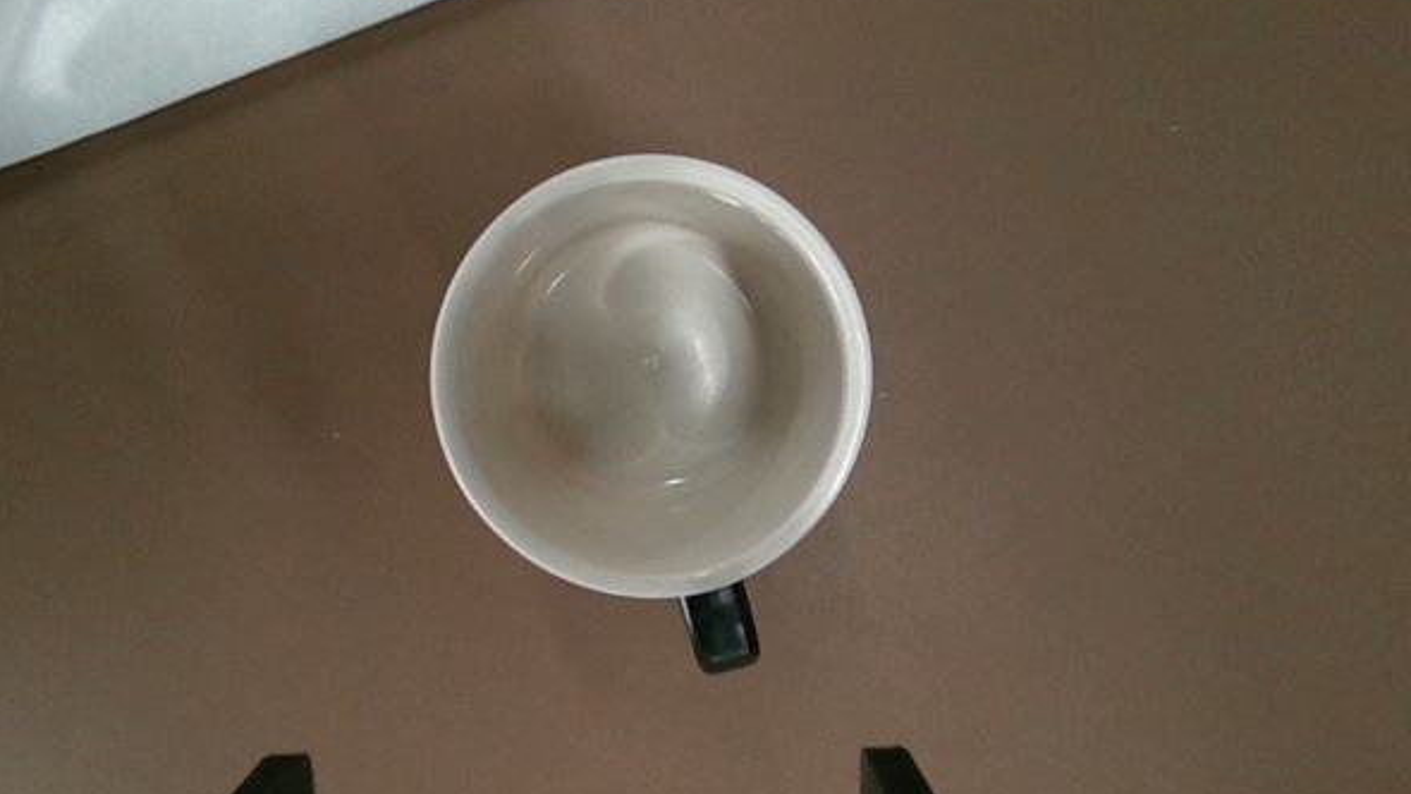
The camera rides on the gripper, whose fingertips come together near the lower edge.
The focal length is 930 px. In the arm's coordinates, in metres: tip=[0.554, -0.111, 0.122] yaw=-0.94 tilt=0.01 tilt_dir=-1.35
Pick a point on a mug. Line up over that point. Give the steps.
Mug: pixel (654, 374)
Spot straight below the gripper: (610, 569)
Offset right in the picture ≈ 0.014 m
Offset up in the picture ≈ 0.062 m
Picture right, in the arm's axes = (cos(yaw), sin(yaw)) = (cos(-0.94), sin(-0.94)) = (0.590, -0.808)
Picture up, in the arm's axes = (-sin(yaw), cos(yaw)) = (0.808, 0.590)
Move = offset right × picture right + offset up × picture up = 0.014 × (0.590, -0.808) + 0.062 × (0.808, 0.590) = (0.058, 0.025) m
Target = tip + move = (0.554, -0.111) + (0.058, 0.025) = (0.612, -0.086) m
Length of the move = √(0.058² + 0.025²) = 0.063 m
Lined up before the move (within 0.02 m)? 0.063 ≥ 0.02, so no
